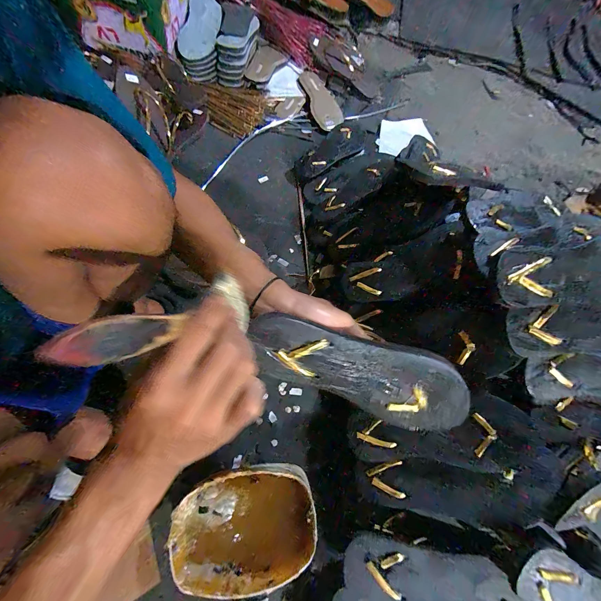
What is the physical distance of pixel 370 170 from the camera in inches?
25.36

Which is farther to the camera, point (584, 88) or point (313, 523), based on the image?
point (584, 88)

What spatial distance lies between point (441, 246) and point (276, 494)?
1.483ft

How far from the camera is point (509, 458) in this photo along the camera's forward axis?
339mm

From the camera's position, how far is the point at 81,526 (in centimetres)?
18.2

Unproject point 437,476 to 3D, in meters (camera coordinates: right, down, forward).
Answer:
(0.184, 0.236, 0.369)

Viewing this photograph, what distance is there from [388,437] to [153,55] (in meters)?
0.997

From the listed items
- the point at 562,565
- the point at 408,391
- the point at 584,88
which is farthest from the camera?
the point at 584,88

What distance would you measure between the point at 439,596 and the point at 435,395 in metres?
0.268

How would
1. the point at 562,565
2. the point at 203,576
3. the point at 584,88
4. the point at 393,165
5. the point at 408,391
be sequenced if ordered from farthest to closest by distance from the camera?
1. the point at 584,88
2. the point at 393,165
3. the point at 203,576
4. the point at 562,565
5. the point at 408,391

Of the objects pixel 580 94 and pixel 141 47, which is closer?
pixel 141 47

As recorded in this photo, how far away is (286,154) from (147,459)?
0.726 meters

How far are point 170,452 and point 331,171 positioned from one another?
650 millimetres

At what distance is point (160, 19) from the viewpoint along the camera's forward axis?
2.211 feet

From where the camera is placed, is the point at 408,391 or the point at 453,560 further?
the point at 453,560

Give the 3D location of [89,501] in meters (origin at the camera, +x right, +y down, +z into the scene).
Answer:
(-0.145, 0.138, 0.189)

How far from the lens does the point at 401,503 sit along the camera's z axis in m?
0.380

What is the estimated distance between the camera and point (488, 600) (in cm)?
32.5

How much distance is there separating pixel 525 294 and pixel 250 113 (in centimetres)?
75.4

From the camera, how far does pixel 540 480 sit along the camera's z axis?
0.330 metres

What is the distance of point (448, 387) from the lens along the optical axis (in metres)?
0.270

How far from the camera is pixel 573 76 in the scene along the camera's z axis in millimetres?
904

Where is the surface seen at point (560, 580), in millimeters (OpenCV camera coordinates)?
(286, 308, 304)
